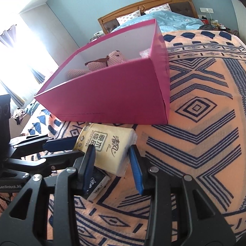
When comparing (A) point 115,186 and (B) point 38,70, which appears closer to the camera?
(A) point 115,186

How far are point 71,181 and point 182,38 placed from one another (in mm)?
446

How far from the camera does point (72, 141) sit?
0.15 metres

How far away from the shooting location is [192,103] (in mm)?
157

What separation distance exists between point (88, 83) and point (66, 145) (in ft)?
0.30

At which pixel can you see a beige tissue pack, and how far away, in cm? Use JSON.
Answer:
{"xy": [106, 145], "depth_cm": 12.4}

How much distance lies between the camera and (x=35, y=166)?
0.300 ft

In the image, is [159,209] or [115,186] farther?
[115,186]

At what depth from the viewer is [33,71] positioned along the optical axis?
1703 mm

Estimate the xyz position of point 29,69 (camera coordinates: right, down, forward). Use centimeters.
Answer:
(-187.0, -108.7, 159.6)

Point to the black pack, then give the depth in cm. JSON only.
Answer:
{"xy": [95, 183], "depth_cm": 13.6}

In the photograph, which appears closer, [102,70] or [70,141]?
[102,70]

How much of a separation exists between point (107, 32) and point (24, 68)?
181.0cm

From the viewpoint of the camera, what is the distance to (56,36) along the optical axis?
1723 mm

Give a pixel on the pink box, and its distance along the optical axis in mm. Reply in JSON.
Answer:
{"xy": [112, 94], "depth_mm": 138}

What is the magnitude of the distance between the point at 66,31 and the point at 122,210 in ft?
10.28

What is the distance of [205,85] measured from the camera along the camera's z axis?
16.2 cm

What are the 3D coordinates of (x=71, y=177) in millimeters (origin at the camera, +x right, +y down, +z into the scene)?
(-35, 38, 69)

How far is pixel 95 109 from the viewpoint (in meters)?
0.18

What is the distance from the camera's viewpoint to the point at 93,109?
0.18 meters
